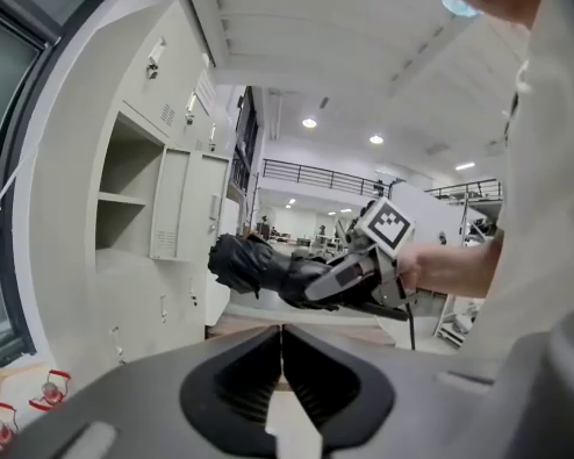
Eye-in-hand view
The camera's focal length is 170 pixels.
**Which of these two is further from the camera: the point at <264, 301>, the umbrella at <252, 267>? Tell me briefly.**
The point at <264, 301>, it's more distant.

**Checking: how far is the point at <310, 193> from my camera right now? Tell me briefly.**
I'd estimate 6.56 m.

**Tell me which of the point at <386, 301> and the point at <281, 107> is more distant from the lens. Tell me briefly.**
Probably the point at <281, 107>.

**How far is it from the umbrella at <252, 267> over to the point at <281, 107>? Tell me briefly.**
About 6.24 m, straight-line.

